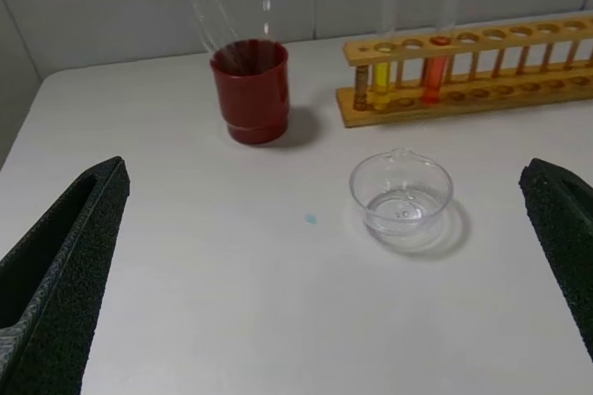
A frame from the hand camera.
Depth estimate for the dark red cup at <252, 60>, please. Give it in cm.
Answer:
56.4
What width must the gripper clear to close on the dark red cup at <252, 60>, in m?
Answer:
0.072
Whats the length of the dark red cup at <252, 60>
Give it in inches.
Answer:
4.5
